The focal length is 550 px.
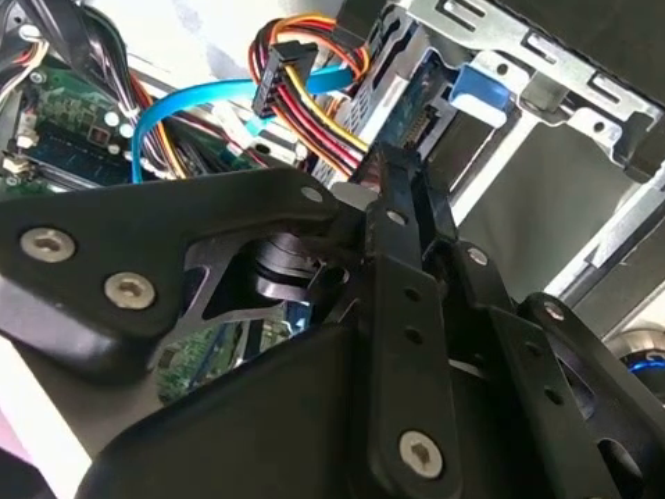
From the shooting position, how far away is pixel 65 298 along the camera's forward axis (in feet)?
0.22

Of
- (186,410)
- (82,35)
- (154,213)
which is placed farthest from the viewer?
(82,35)

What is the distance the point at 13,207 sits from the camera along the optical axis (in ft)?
0.24

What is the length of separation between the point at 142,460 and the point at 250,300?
0.170ft

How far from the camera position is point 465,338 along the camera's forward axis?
10.7 cm

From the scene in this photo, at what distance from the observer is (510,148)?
0.17 meters

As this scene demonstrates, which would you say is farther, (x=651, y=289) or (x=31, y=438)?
(x=651, y=289)

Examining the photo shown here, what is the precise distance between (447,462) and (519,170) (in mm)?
237

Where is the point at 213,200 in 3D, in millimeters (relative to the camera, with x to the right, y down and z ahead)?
(-20, -8, 96)

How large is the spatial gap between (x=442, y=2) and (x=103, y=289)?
0.10m

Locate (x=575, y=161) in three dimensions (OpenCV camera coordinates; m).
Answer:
(0.104, -0.037, 0.228)

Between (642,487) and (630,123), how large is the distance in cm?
10.5

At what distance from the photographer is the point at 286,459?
2.56 inches

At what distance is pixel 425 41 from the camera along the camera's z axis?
0.16 metres

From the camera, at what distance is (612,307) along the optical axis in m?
0.18

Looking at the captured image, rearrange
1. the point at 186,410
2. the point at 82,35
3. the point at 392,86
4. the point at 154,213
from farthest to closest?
1. the point at 82,35
2. the point at 392,86
3. the point at 154,213
4. the point at 186,410

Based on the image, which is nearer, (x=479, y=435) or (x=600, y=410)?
(x=479, y=435)

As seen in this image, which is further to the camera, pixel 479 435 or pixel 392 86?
pixel 392 86

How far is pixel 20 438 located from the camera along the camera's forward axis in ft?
0.23

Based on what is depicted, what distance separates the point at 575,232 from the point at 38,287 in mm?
191

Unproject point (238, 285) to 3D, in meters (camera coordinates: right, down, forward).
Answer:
(-0.018, 0.007, 0.108)

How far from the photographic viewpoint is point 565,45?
0.13 m

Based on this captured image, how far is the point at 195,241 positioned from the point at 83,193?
0.057 feet
